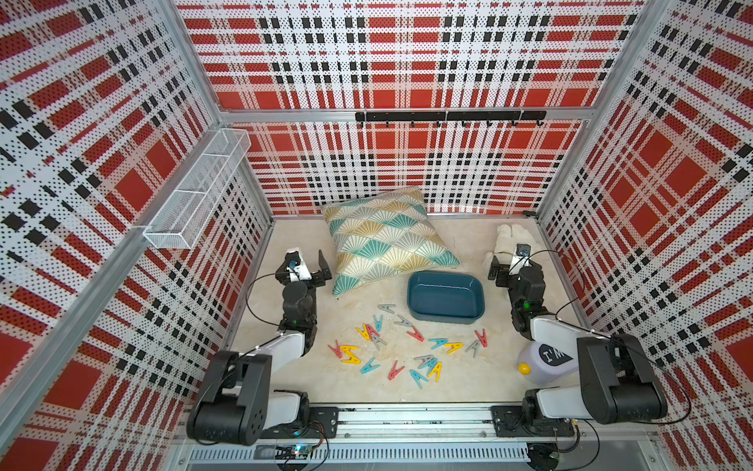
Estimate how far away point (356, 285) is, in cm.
92.3
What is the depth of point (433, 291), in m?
1.006
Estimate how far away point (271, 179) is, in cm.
114.0
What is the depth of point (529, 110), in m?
0.892
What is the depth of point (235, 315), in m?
1.007
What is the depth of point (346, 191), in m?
1.213
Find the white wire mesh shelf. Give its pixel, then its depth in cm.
(197, 195), 76.6 cm
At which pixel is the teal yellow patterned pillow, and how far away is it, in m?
(381, 236), 0.959 m
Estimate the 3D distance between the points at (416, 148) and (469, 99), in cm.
24.1
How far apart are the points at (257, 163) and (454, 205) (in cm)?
82.0
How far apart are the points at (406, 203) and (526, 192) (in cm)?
53.3
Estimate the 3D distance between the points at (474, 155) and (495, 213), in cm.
31.8
